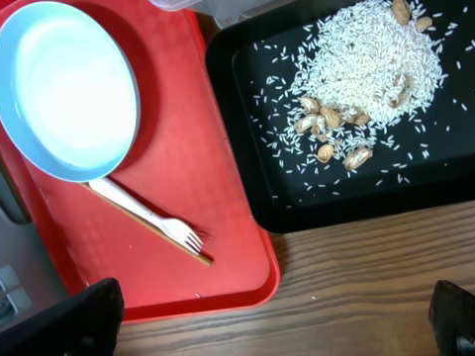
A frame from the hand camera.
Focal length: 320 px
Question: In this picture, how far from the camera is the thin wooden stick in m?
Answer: 0.371 m from the camera.

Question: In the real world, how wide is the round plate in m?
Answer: About 0.182 m across.

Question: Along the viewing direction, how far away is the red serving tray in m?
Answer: 0.353 m from the camera.

